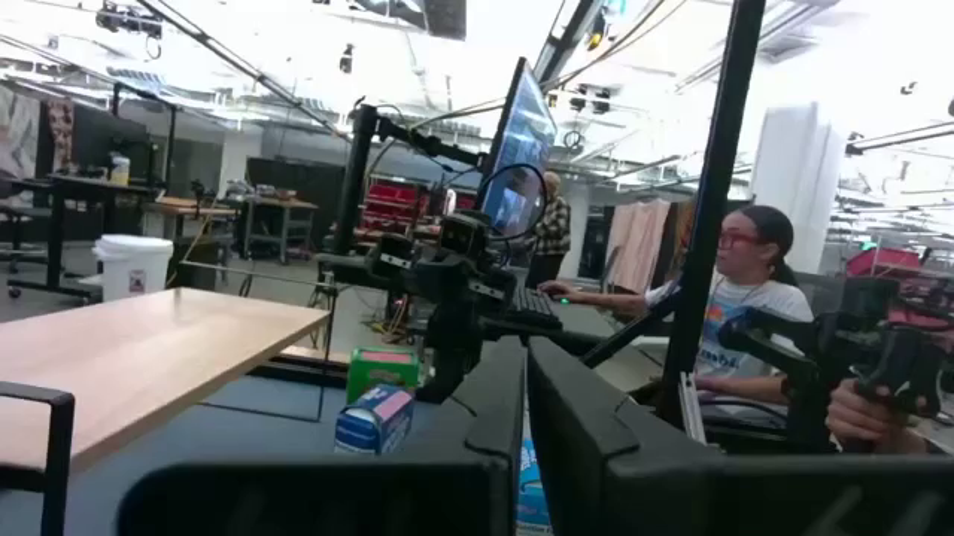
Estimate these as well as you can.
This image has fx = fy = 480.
How far do the fingertips need to slide left or right to match up with the green box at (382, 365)? (in cm) Return JSON. Use signs: + is left. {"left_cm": 12.0}
How far should the end effector advance along its axis to be level with the green box? (in cm) Return JSON. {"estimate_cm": 36.6}
wrist view, fingers at the green box, up or down? Return JSON. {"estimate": "down"}
